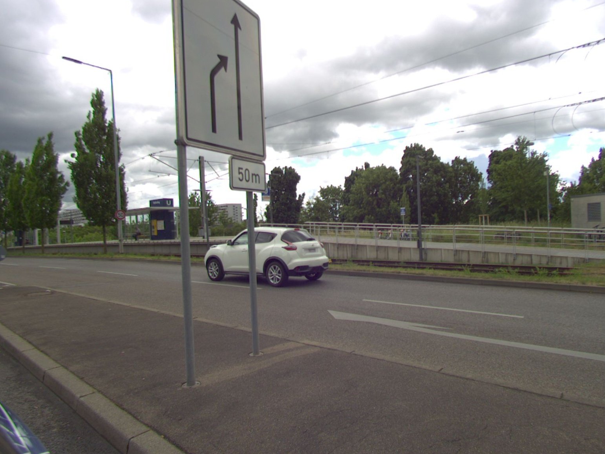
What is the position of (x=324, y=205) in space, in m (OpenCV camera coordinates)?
(2.51, -2.27, 43.11)

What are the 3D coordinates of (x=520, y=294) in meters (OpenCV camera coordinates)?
(4.66, 1.40, 8.17)

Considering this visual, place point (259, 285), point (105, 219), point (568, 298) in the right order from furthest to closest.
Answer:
point (105, 219)
point (259, 285)
point (568, 298)

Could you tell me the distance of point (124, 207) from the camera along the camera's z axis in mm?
27257

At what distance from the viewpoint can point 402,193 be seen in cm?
4334

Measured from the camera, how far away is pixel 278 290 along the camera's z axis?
9.78m

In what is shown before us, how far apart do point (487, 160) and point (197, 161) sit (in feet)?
102

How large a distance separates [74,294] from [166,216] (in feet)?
87.6

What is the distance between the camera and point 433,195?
1646 inches

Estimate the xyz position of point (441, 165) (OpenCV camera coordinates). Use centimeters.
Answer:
(1583, -671, 4377)

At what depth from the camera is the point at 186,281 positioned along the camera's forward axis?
12.1m

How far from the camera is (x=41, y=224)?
3308 centimetres

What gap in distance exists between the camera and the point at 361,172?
48.5 meters

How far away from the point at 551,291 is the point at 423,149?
133 feet

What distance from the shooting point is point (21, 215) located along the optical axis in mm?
36142

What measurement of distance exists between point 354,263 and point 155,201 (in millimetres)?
29508

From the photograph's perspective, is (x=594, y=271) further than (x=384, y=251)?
No

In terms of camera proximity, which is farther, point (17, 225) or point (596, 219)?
point (17, 225)

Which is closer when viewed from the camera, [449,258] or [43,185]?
[449,258]

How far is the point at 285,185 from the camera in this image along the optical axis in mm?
57553

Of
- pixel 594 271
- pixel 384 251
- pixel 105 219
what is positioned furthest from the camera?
pixel 105 219

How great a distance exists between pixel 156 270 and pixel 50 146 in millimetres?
24882

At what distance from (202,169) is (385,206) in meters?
20.9
